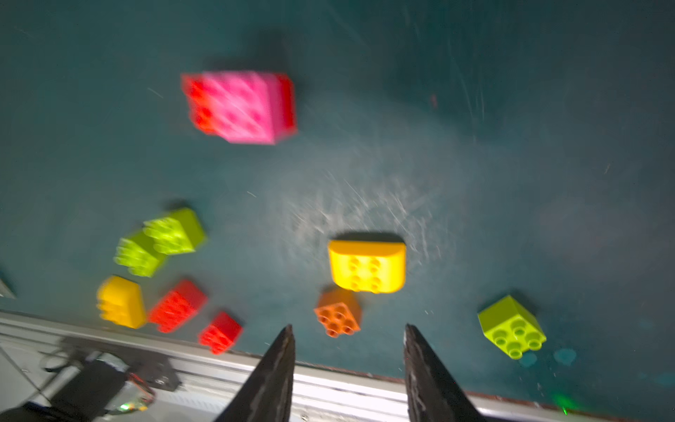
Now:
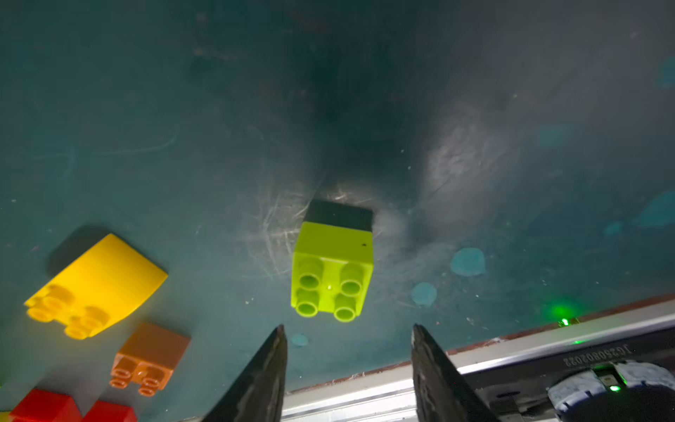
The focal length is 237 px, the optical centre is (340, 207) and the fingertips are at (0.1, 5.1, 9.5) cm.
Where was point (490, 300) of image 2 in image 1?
[559, 380]
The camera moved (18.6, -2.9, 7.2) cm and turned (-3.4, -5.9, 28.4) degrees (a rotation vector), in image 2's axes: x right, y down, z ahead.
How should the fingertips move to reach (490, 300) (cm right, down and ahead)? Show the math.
Same point in image 1: (559, 380)
Lens distortion: small
Without the rotation = (559, 380) rotated by (3.4, 5.9, -28.4) degrees = (662, 239)
Shift in x = 662 − 490 = 172 px
Pixels from centre = 662 − 340 = 322 px
Depth = (focal length × move right − pixels from centre × move ahead) ÷ shift = (237 × 18.6 − 322 × 7.2) ÷ 172 = (4408.2 − 2318.4) ÷ 172 = 2089.8 ÷ 172 = 12.2 cm
Right of the camera ≈ 7.7 cm
Down from the camera ≈ 4.4 cm
From the fingertips = (right, down, depth) − fingertips = (7.7, 4.4, 12.2) − (0.1, 5.1, 9.5) = (7.6, -0.7, 2.7) cm
Between the fingers? no
